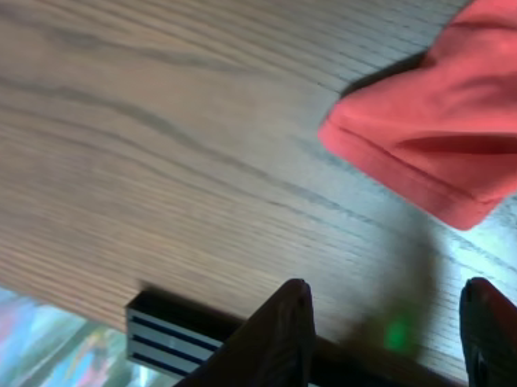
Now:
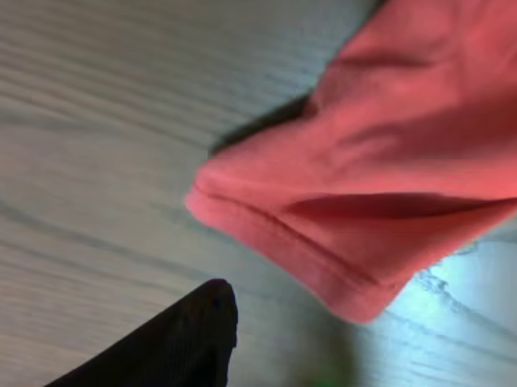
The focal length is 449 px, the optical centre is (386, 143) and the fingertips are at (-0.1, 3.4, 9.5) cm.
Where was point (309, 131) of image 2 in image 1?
[427, 77]
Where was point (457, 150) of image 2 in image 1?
out of view
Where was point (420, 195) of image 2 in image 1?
[513, 135]
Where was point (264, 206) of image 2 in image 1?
[380, 142]
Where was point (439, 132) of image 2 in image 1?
out of view
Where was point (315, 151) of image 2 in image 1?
[431, 94]
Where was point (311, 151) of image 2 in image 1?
[427, 94]
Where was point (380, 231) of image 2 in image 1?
[478, 162]
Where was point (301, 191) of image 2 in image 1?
[416, 127]
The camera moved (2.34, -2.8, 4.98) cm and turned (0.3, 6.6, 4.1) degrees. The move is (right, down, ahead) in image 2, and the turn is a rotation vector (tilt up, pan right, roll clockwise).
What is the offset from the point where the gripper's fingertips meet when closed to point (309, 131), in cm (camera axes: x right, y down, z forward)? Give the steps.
In image 1: (427, 77)
Lens distortion: small
Corrected for the turn = (427, 77) rotated by (-0.3, -6.6, -4.1) degrees = (370, 79)
Shift in x = 370 - 309 = 61 px
Pixels from centre = 370 - 386 = -16 px
Depth = (focal length × move right - pixels from centre × move ahead) / shift = (449 × 2.34 - (-16) × 4.98) / 61 = (1050.66 - (-79.68)) / 61 = 1130.34 / 61 = 18.5 cm
Right of the camera = (x - centre x) × depth / focal length = (309 - 386) × 18.5 / 449 = -3.2 cm
Down from the camera = (y - centre y) × depth / focal length = (131 - 143) × 18.5 / 449 = -0.5 cm
Offset = (right, down, depth) - fingertips = (-3.2, -0.5, 18.5) - (-0.1, 3.4, 9.5) = (-3.1, -3.9, 9.0) cm
Would the fingertips close on that exact spot? no
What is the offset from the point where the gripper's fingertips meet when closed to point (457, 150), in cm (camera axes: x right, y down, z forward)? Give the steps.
In image 1: out of view, so can't triangulate
Depth ≈ 17.4 cm
Right of the camera = (x - centre x) × depth / focal length = (457 - 386) × 17.4 / 449 = 2.8 cm
Down from the camera = (y - centre y) × depth / focal length = (150 - 143) × 17.4 / 449 = 0.3 cm
Offset = (right, down, depth) - fingertips = (2.8, 0.3, 17.4) - (-0.1, 3.4, 9.5) = (2.9, -3.1, 7.9) cm
Would the fingertips close on that exact spot? no
